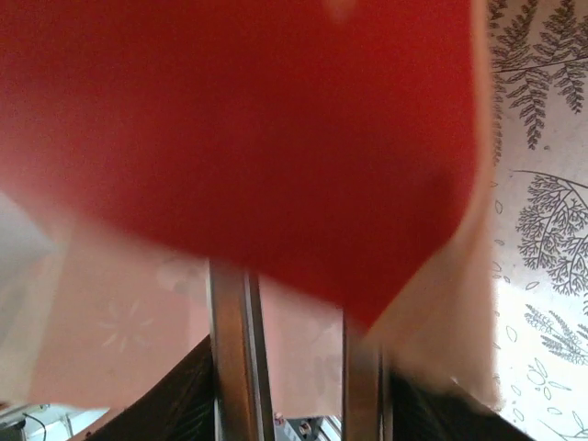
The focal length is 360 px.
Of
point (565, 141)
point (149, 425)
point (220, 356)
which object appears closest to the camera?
point (149, 425)

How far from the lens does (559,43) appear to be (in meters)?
0.14

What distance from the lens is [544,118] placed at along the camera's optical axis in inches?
6.06

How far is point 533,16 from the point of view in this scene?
148 millimetres

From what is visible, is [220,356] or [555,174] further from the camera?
[555,174]

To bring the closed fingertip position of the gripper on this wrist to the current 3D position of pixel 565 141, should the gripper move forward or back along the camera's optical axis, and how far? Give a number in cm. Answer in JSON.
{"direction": "forward", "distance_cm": 5.4}

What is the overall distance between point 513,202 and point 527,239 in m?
0.02

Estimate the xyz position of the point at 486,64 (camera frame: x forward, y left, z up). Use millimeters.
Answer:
(167, -90, 75)

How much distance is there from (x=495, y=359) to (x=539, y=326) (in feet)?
0.12

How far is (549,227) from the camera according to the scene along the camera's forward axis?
16.3cm

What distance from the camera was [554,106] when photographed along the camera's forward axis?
0.15 metres

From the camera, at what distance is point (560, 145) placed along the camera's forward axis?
152 millimetres

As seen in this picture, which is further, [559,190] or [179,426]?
[559,190]

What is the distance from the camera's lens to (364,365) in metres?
0.08

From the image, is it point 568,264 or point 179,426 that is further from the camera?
point 568,264

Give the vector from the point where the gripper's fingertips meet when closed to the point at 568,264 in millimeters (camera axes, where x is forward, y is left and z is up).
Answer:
(65, -122, 14)

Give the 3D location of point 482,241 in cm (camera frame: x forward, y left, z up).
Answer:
(19.0, -10.0, -0.9)

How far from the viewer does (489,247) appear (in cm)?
18.8

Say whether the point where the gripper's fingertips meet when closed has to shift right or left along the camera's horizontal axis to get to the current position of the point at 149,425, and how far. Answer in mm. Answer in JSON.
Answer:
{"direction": "left", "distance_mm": 24}

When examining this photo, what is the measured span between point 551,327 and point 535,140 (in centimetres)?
9.1

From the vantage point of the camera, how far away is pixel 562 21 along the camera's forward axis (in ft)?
0.46

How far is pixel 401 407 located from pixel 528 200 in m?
0.14

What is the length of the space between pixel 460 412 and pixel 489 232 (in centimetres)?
15.4

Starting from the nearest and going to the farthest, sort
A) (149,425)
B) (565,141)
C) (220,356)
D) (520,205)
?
(149,425) < (220,356) < (565,141) < (520,205)

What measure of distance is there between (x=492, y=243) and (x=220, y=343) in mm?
162

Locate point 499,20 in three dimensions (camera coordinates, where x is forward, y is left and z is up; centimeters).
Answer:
(15.8, -9.1, 9.1)

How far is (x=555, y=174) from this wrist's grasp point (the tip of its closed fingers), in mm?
139
